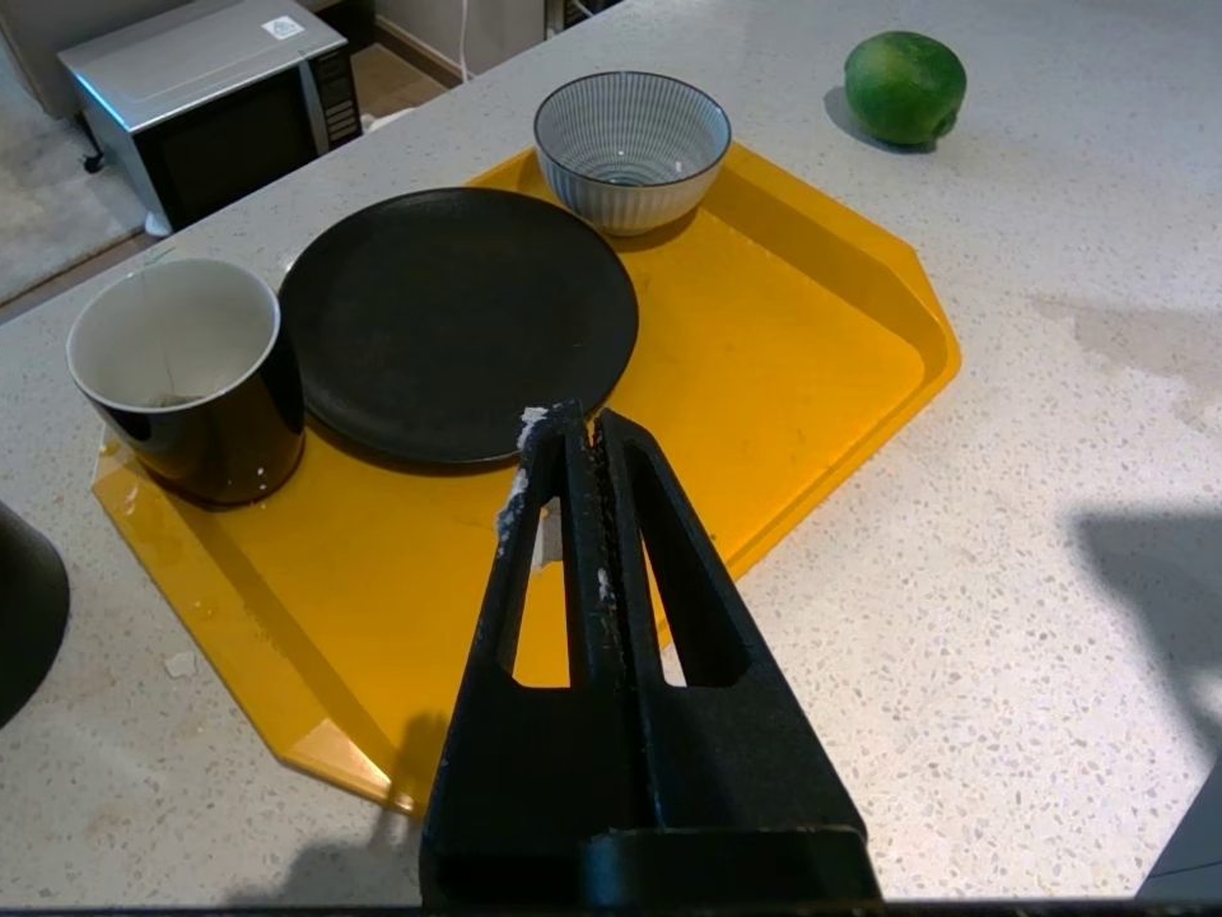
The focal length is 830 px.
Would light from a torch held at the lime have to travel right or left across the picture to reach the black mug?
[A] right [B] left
B
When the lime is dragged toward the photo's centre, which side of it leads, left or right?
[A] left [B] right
A
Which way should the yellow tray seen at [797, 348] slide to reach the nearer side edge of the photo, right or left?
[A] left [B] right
B
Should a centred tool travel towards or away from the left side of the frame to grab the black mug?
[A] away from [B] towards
B
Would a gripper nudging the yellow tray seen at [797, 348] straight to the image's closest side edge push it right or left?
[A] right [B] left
A
